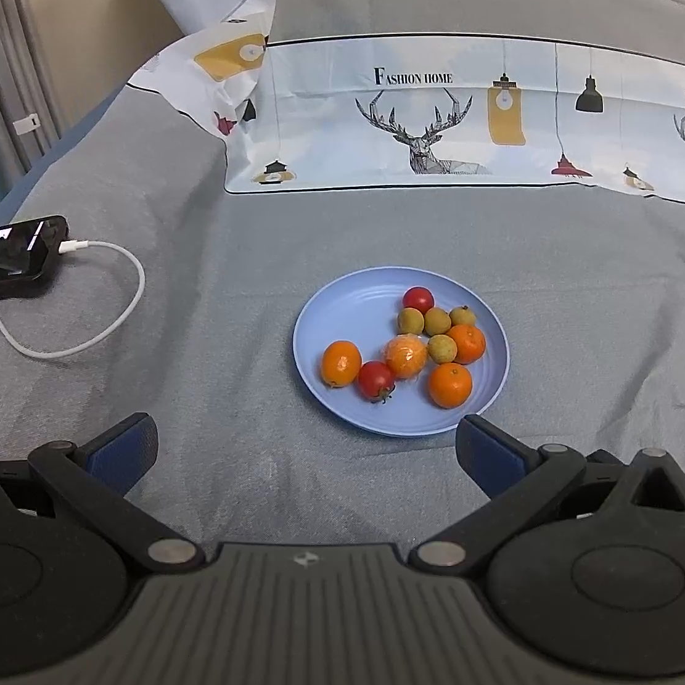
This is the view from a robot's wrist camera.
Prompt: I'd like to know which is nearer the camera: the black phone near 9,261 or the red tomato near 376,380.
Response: The closer one is the black phone.

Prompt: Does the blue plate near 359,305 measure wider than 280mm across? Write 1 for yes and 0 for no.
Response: 0

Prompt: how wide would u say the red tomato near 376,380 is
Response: About 3.3cm across.

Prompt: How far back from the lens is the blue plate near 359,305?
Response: About 45.4cm from the camera.

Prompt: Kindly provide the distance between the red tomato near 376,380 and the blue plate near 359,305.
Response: Approximately 10.3cm.

